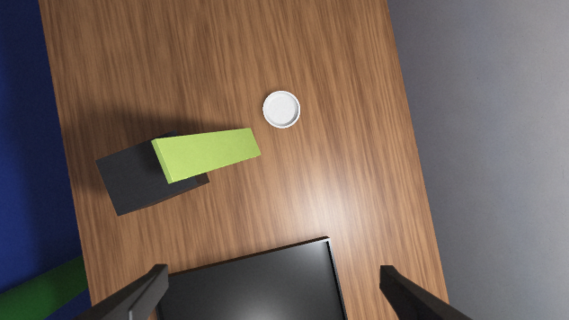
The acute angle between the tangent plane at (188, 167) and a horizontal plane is 63°.
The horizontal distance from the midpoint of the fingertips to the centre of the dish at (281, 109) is 16.3 centimeters.
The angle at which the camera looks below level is 83°.
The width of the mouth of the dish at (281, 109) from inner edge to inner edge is 5.8 centimeters.
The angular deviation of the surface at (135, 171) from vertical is 90°.
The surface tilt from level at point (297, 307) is 0°.
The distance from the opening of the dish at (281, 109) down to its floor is 0.9 centimeters.
